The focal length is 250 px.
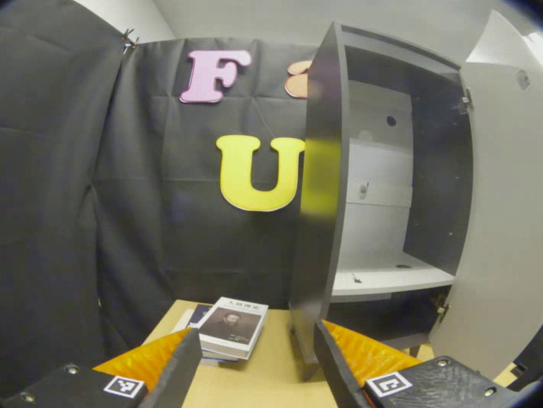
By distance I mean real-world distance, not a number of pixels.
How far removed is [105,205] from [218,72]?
0.86m

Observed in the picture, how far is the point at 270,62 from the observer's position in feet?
3.38

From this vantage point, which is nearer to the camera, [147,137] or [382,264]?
[382,264]

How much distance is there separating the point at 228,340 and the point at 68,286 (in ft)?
2.02

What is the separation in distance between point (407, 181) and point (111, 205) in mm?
1133

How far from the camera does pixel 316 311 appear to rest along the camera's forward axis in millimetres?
438

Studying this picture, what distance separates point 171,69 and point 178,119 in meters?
0.35

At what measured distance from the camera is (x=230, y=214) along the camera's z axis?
36.12 inches

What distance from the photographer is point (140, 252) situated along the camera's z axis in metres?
0.89

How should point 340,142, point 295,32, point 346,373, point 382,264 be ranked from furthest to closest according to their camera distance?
point 295,32, point 382,264, point 340,142, point 346,373

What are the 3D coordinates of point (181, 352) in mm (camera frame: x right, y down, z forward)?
(-46, 89, 99)

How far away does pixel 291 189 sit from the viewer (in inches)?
36.45

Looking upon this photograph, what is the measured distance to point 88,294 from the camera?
69.3cm

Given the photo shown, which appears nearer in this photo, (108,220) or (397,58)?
(397,58)

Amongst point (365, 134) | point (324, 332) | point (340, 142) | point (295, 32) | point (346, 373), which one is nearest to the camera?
point (346, 373)

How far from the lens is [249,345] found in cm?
49.6

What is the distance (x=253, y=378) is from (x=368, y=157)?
0.80 metres

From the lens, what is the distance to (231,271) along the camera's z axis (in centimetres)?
91.6

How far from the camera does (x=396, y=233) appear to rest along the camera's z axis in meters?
0.72

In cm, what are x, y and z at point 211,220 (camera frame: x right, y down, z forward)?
(-23.0, 6.9, 91.1)

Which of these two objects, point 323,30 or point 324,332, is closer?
point 324,332

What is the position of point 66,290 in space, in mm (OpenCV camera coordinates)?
(-724, 349, 583)

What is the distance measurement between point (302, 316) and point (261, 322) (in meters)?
0.14
